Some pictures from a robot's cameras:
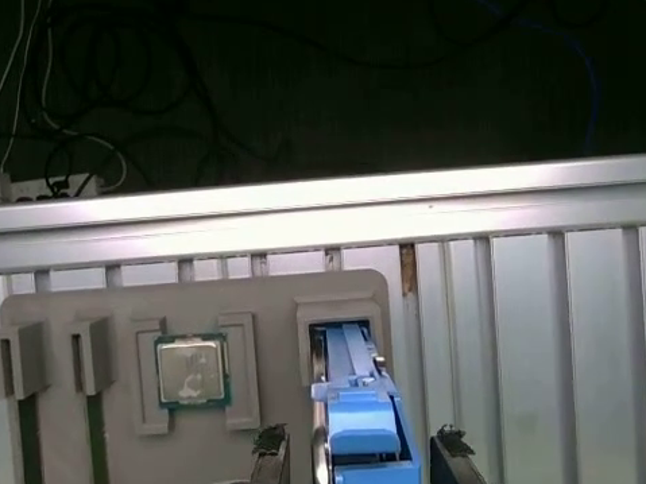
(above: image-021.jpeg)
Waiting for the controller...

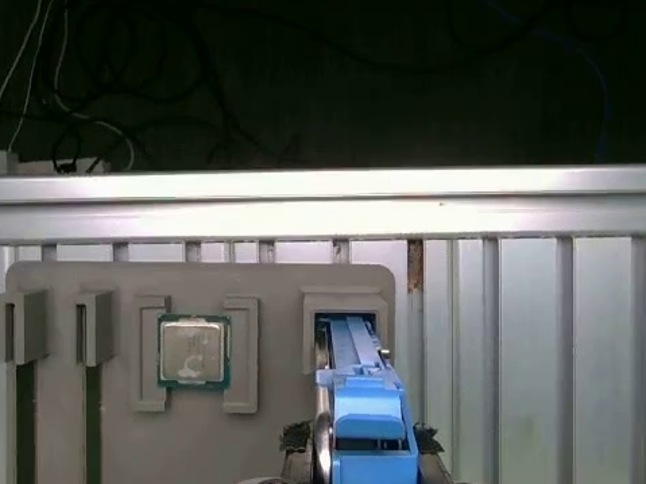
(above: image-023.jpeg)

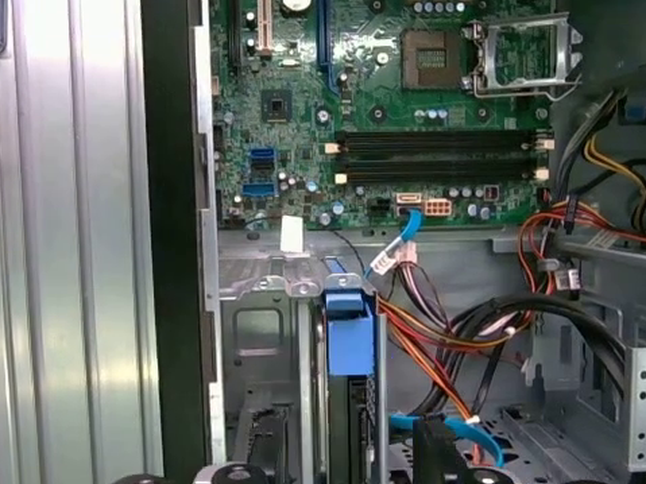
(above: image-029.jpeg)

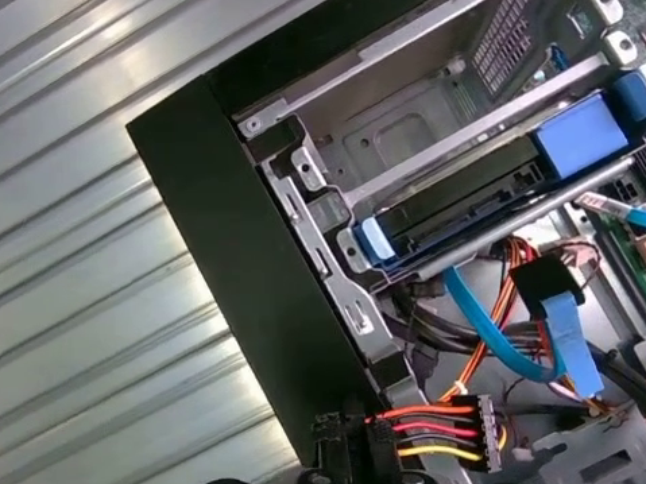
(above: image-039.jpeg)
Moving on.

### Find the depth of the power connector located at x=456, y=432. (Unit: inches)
6.9

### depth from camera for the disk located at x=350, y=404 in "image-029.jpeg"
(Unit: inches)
10.0

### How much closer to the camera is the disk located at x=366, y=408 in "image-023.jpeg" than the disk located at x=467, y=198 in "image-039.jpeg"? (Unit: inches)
2.5

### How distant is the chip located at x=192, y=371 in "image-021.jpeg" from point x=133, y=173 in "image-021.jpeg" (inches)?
36.6

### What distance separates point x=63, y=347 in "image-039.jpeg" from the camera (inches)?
14.8

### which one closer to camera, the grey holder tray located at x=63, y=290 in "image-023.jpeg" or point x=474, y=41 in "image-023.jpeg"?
grey holder tray located at x=63, y=290 in "image-023.jpeg"

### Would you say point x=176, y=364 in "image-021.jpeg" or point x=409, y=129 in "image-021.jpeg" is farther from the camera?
point x=409, y=129 in "image-021.jpeg"

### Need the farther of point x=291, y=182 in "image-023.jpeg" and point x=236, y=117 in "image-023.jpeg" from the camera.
point x=236, y=117 in "image-023.jpeg"

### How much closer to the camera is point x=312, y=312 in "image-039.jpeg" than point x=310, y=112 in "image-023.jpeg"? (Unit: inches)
36.0

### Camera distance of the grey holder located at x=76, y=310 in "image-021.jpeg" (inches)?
10.8

